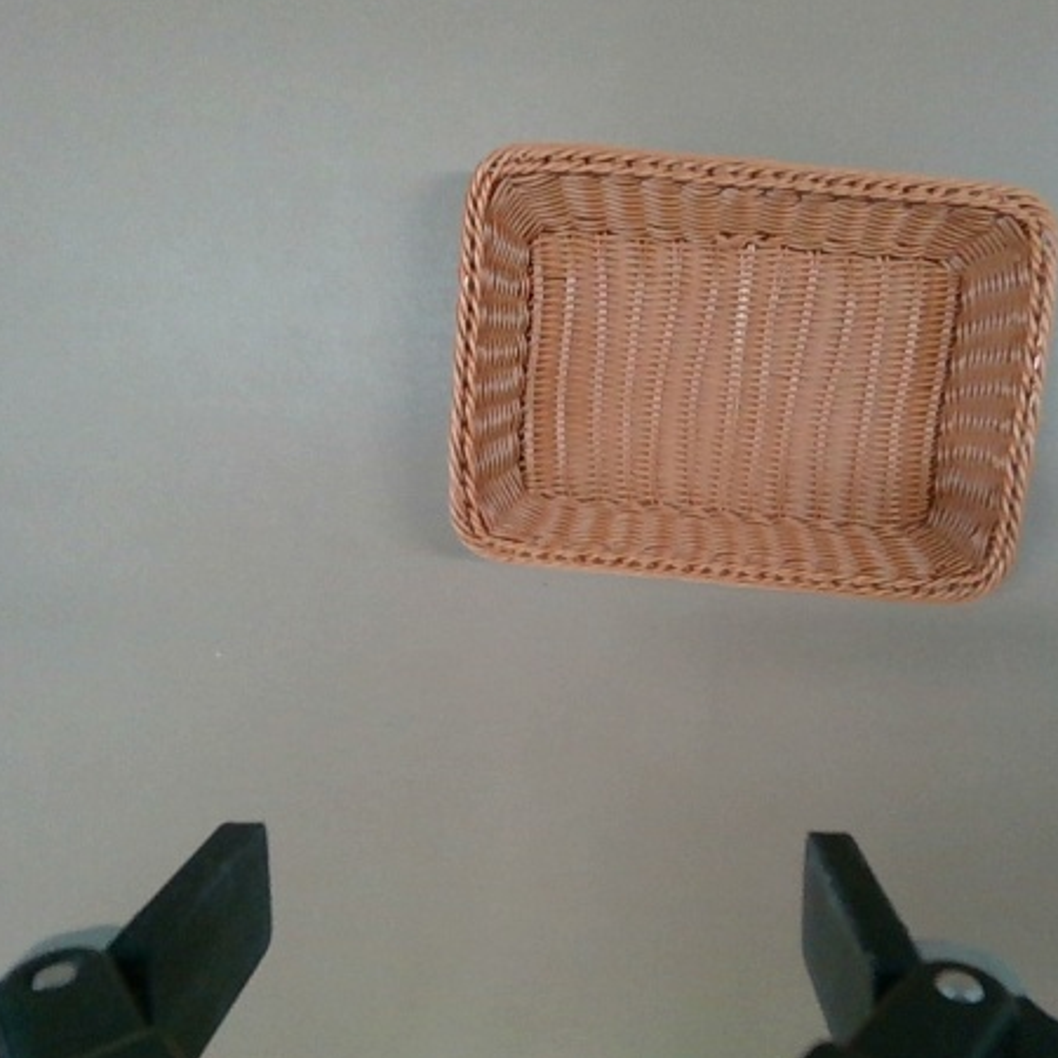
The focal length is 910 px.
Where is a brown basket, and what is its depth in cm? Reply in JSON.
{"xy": [741, 372], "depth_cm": 59.7}
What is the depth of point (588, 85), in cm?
57.2
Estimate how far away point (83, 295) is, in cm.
60.1
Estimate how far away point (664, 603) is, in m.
0.624
